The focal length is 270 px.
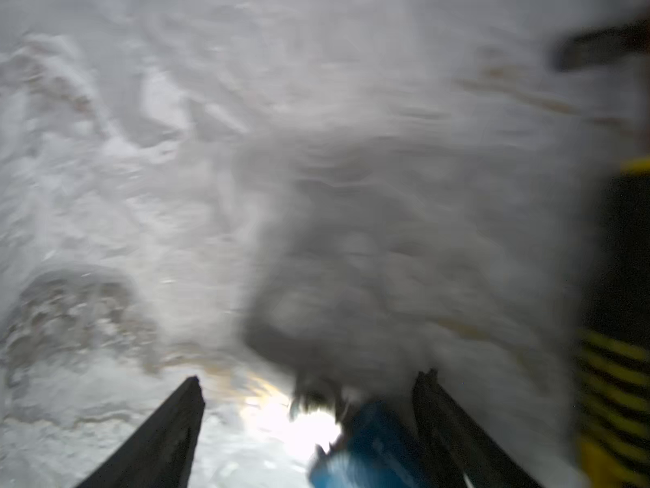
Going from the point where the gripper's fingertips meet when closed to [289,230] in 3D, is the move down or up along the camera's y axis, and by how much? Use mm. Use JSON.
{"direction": "up", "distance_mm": 53}

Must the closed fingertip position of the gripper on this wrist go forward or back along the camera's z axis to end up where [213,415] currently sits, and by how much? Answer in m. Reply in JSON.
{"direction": "forward", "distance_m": 0.024}

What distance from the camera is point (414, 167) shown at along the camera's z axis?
9.9 centimetres

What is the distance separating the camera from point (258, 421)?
0.376 feet

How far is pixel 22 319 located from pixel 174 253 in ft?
0.358

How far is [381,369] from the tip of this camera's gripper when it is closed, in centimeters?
2.9

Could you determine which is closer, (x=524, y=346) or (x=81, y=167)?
(x=524, y=346)

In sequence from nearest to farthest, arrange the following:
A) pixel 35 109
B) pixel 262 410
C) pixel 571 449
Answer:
pixel 571 449 → pixel 262 410 → pixel 35 109

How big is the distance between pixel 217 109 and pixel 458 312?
12.1cm

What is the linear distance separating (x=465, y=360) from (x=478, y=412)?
1.7 cm

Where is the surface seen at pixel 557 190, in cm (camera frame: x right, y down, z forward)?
(7.3, -1.6, 9.1)

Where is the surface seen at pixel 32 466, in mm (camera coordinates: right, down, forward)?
(-163, 116, 144)

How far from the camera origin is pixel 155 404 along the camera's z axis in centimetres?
12.5

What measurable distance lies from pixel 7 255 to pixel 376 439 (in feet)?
0.696

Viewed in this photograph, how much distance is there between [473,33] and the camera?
9.4 centimetres

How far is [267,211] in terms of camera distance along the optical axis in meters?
0.111

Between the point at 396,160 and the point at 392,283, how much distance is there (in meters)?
0.042

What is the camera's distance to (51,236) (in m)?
0.136

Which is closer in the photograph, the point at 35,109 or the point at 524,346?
the point at 524,346

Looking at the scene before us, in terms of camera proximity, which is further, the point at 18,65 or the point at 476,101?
the point at 18,65

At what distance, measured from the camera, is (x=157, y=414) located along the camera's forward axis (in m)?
0.074

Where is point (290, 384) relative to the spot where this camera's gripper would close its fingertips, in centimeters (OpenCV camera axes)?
(-0.7, 0.5, 1.6)

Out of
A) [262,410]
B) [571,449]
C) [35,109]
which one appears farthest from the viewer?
[35,109]

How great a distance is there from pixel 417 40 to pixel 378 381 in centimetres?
11.7

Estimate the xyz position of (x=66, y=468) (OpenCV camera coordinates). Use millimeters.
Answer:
(-137, 111, 138)

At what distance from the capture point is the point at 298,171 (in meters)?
0.108

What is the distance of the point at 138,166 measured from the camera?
124 mm
